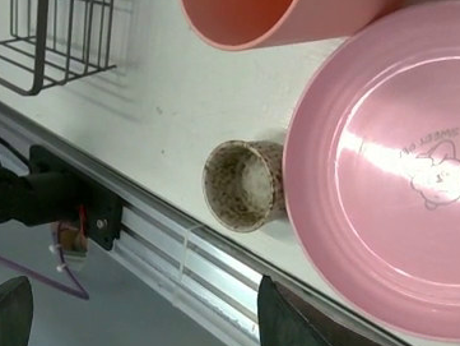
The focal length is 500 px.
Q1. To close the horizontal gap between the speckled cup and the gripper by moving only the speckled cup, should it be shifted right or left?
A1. Left.

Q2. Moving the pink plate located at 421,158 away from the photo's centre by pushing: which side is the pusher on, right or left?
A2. Left.

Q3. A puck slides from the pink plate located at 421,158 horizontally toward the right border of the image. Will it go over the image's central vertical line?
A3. No.

